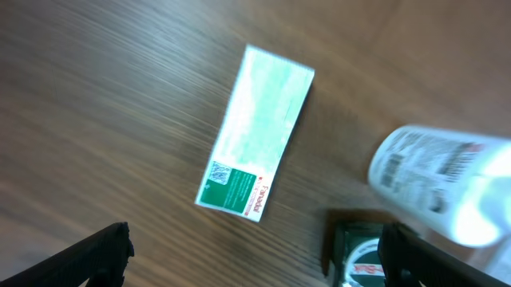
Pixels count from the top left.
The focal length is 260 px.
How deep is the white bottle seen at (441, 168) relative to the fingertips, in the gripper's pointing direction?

About 2.2 inches.

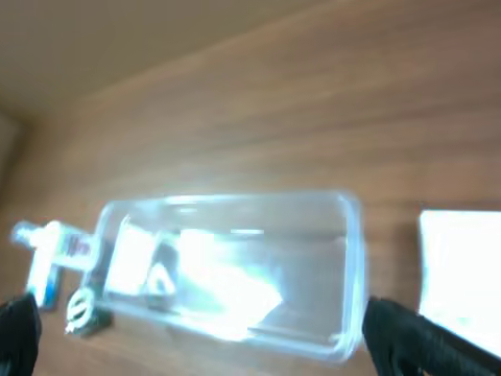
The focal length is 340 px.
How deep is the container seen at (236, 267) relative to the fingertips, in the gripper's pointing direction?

About 10.5 inches.

